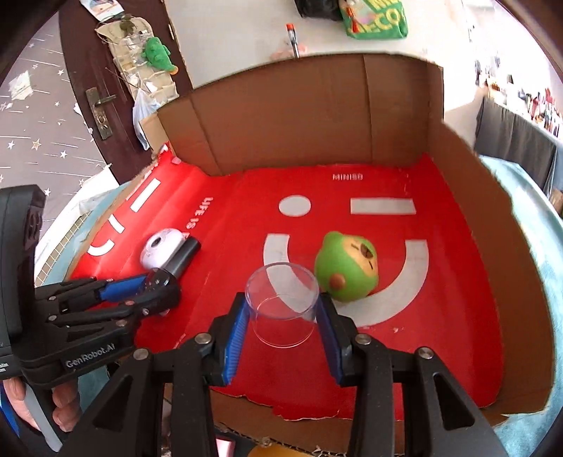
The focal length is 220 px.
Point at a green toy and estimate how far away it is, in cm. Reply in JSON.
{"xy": [347, 272], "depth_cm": 11.3}
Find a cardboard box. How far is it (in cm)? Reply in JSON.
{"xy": [347, 108], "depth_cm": 19.2}
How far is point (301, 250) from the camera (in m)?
0.177
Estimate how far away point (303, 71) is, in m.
0.170
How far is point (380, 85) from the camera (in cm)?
15.8
